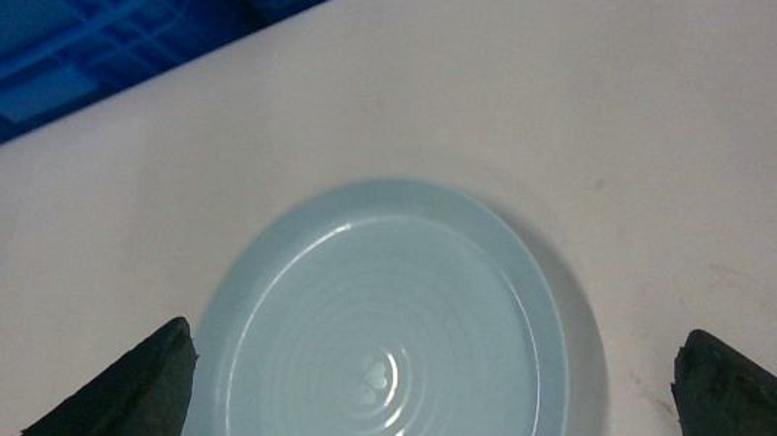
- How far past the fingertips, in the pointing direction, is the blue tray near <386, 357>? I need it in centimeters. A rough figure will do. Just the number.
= 11
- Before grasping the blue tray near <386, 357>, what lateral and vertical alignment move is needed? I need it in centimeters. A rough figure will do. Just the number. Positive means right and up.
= (-1, -11)
